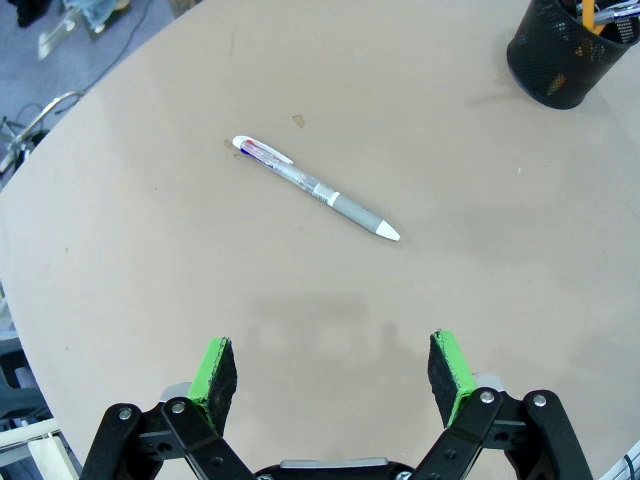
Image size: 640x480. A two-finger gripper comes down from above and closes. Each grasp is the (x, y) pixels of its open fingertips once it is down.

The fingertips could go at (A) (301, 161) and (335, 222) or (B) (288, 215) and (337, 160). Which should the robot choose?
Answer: B

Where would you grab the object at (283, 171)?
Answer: [[298, 206], [325, 166]]

